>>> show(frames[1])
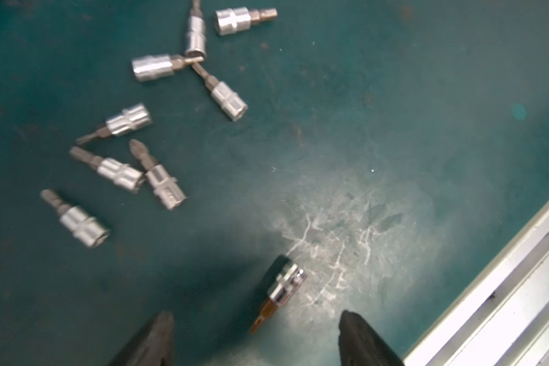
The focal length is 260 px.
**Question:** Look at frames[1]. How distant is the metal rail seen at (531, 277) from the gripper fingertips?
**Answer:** 174 mm

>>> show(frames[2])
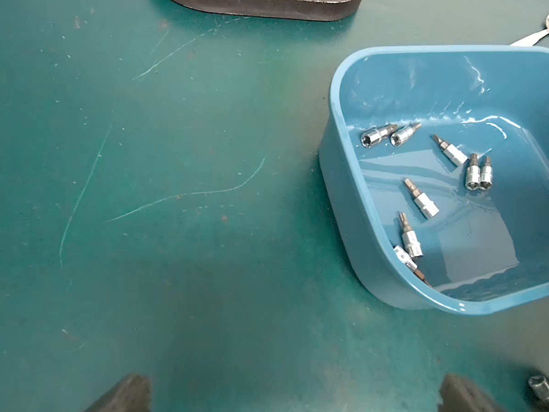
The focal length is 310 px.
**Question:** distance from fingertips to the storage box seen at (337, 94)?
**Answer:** 146 mm

